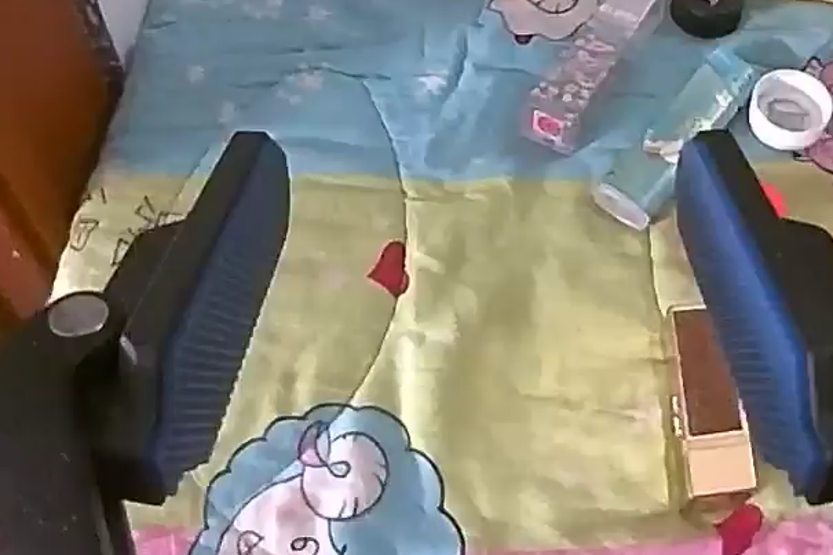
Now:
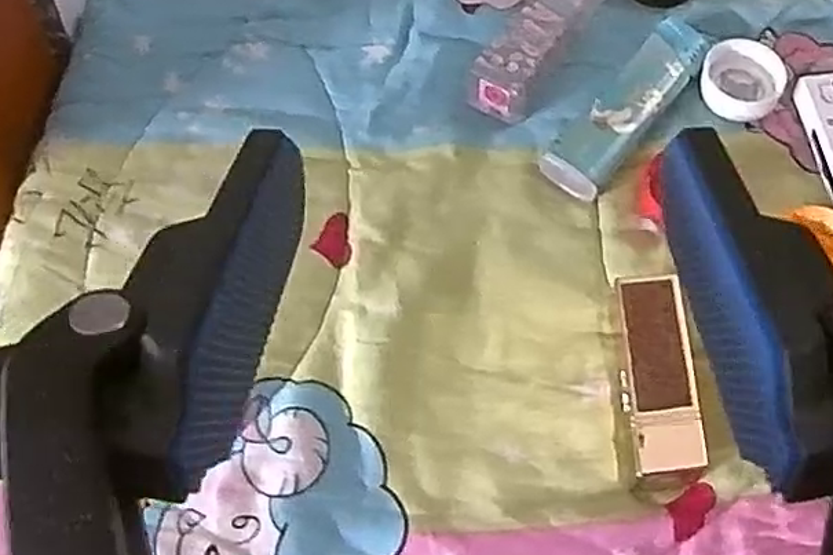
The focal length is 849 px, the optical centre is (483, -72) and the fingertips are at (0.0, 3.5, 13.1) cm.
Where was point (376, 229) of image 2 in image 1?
[433, 259]
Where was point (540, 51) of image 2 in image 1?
[594, 82]
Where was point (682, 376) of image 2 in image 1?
[731, 400]
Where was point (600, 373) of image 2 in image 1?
[651, 398]
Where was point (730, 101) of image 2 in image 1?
[777, 130]
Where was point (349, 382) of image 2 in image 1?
[407, 408]
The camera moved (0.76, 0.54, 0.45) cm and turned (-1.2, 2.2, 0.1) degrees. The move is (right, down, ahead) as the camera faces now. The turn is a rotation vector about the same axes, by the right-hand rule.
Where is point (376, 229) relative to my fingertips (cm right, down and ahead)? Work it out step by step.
Same point in image 1: (433, 259)
Lens distortion: too large to triangulate
Depth ~ 24.7 cm
Right of the camera ~ -3.3 cm
Down from the camera ~ 9.2 cm
From the fingertips = (right, down, depth) - fingertips = (-3.3, 9.2, 24.7) - (0.0, 3.5, 13.1) = (-3.3, 5.7, 11.6) cm
Between the fingers? no
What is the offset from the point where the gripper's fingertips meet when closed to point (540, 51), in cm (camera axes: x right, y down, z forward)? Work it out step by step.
Same point in image 1: (594, 82)
Lens distortion: small
Corrected for the turn = (594, 82) rotated by (1.2, -2.2, -0.1) degrees = (561, 63)
Disparity in x = 561 - 540 = 21 px
Pixels from centre = 561 - 483 = 78 px
Depth = (focal length * move right - pixels from centre * move ahead) / disparity = (849 * 0.76 - 78 * 0.45) / 21 = (645.24 - 35.1) / 21 = 610.14 / 21 = 29.1 cm
Right of the camera = (x - centre x) * depth / focal length = (540 - 483) * 29.1 / 849 = 2.0 cm
Down from the camera = (y - centre y) * depth / focal length = (51 - (-72)) * 29.1 / 849 = 4.2 cm
From the fingertips = (right, down, depth) - fingertips = (2.0, 4.2, 29.1) - (0.0, 3.5, 13.1) = (2.0, 0.7, 16.0) cm
Between the fingers? no
